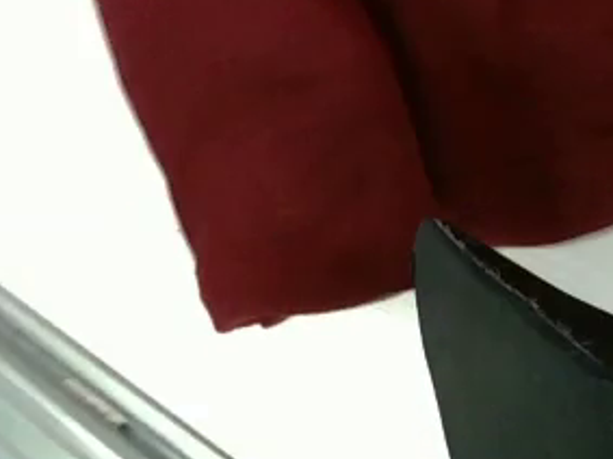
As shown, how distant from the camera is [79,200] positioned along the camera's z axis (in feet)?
1.016

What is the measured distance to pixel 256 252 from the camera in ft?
0.691

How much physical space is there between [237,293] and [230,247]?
1.3cm

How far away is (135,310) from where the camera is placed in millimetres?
312

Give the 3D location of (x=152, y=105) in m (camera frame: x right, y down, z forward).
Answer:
(-0.040, -0.032, 0.218)

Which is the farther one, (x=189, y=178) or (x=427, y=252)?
(x=189, y=178)

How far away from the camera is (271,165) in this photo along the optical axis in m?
0.201

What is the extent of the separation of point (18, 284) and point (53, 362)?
0.035 meters

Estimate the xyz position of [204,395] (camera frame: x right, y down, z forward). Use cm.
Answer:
(-3.6, 5.7, 30.4)

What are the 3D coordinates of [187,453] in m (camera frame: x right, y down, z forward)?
(-0.044, 0.081, 0.320)

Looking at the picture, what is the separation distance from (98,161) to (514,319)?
217 millimetres

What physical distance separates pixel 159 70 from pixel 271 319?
69 mm

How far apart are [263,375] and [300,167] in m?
0.106

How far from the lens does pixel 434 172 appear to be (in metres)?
0.212

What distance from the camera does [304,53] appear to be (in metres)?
0.192

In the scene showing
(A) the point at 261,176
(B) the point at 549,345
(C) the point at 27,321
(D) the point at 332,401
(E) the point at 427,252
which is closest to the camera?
(B) the point at 549,345

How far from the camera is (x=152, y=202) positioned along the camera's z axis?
0.288 meters

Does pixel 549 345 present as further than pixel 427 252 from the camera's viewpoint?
No

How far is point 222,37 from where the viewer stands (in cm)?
19.8

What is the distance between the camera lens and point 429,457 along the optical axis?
0.843ft

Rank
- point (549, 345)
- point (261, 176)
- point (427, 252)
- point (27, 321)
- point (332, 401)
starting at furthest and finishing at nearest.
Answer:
point (27, 321) → point (332, 401) → point (261, 176) → point (427, 252) → point (549, 345)

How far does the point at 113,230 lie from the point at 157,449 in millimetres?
87
